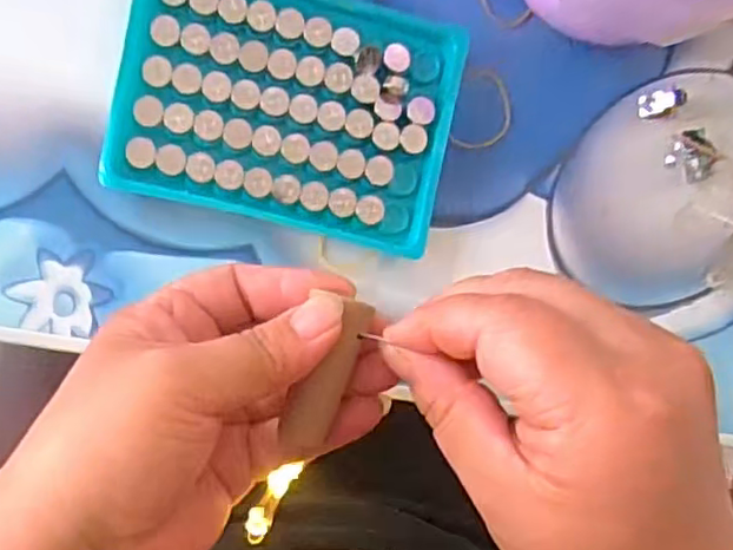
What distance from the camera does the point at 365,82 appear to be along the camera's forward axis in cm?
30.2

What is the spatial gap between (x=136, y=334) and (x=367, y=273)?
0.379 ft

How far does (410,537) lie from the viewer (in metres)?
0.266

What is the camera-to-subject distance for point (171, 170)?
0.907 ft

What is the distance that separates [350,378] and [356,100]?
0.121m

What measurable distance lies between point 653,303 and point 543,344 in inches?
6.89

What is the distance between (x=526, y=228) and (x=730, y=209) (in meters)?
0.094

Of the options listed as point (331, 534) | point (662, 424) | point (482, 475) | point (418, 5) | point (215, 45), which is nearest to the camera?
point (662, 424)

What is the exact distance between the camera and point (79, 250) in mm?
268

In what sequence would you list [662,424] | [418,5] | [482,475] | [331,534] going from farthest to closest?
[418,5], [331,534], [482,475], [662,424]

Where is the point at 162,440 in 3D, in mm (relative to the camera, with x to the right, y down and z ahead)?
(-56, 45, 185)

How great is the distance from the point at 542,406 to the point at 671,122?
21.2 centimetres

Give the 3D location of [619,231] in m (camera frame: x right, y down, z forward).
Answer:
(0.108, -0.015, 0.346)

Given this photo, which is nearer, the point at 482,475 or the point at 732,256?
the point at 482,475

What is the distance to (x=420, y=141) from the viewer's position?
307 millimetres

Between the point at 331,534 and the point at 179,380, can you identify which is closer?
the point at 179,380

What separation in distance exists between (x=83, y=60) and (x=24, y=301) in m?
0.094

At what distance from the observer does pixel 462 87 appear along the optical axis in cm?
32.6

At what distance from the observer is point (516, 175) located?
0.331 metres

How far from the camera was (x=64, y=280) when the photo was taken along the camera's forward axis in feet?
0.868

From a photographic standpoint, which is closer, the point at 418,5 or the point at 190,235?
the point at 190,235

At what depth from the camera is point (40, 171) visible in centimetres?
26.8

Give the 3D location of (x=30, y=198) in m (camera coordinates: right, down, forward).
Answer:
(-0.130, -0.029, 0.265)
